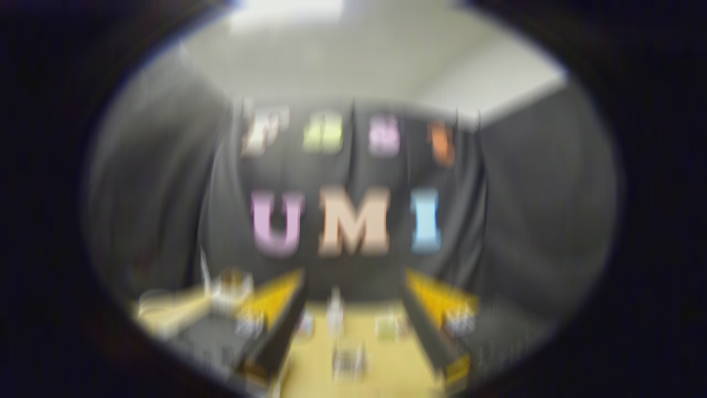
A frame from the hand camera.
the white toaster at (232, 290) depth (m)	0.47
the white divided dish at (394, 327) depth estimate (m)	0.53
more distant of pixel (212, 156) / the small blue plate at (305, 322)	pixel (212, 156)
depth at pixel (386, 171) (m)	1.00
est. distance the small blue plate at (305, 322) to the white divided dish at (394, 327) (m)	0.34
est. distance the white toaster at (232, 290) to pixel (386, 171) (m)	1.00
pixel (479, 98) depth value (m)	1.15
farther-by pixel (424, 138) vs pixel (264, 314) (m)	1.01
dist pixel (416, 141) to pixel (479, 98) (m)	1.09
